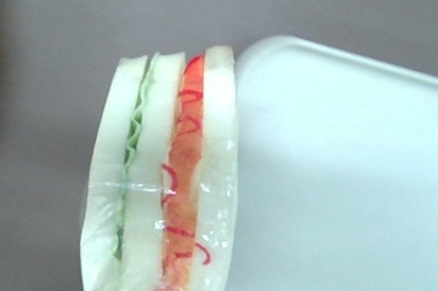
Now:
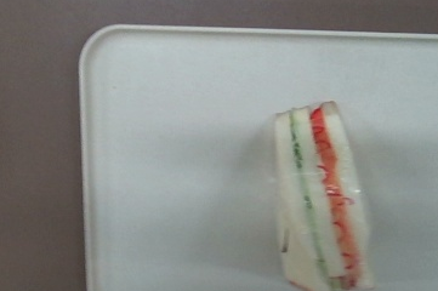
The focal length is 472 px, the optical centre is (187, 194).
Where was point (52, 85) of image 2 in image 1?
hidden
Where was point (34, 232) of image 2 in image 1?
hidden
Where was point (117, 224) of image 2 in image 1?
hidden
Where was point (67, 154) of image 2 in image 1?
hidden
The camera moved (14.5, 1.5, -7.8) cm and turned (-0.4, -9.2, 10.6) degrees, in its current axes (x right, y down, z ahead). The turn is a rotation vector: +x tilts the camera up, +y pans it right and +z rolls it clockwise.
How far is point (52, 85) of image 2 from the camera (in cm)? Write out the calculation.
Match in image 1: hidden, so can't triangulate
Estimated depth: about 38.4 cm
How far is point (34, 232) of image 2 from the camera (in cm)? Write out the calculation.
Match in image 1: hidden, so can't triangulate
Estimated depth: about 42.6 cm
